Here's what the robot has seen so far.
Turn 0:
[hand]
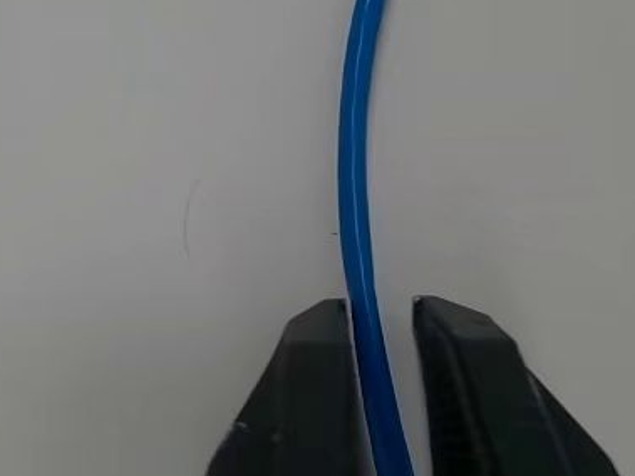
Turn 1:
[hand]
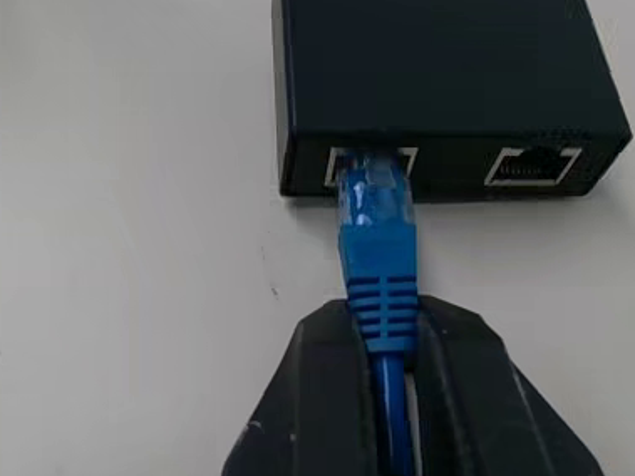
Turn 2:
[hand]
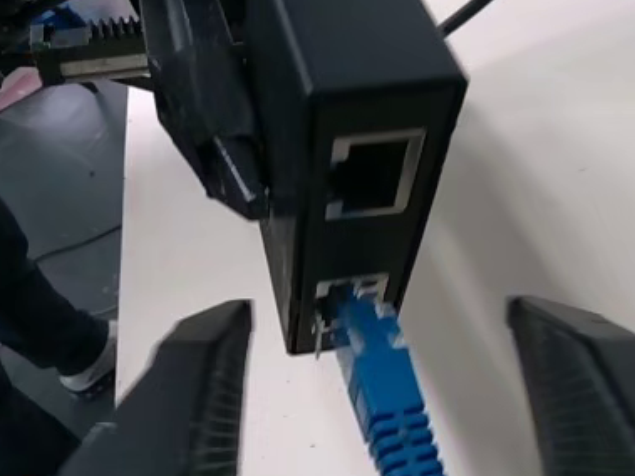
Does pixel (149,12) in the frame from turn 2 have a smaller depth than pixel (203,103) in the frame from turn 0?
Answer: No
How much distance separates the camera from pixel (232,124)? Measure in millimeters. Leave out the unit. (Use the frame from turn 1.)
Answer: 119
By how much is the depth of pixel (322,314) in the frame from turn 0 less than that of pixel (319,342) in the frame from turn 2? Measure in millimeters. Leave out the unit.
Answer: 48
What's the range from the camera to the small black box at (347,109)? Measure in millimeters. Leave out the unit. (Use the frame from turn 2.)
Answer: 91
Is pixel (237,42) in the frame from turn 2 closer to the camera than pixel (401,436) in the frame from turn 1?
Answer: No
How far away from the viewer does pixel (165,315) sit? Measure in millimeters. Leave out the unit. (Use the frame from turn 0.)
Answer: 100
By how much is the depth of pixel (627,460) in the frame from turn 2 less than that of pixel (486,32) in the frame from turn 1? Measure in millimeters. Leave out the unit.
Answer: 45
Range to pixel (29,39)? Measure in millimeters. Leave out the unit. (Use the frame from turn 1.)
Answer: 126
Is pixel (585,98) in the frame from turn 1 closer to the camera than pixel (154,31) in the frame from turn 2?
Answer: Yes
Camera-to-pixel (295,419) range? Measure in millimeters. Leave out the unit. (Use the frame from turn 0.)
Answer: 66
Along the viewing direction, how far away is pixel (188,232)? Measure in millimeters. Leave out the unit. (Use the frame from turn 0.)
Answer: 103
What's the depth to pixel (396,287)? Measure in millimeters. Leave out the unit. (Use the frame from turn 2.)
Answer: 123
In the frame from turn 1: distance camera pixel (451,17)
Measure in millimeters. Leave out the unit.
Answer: 111
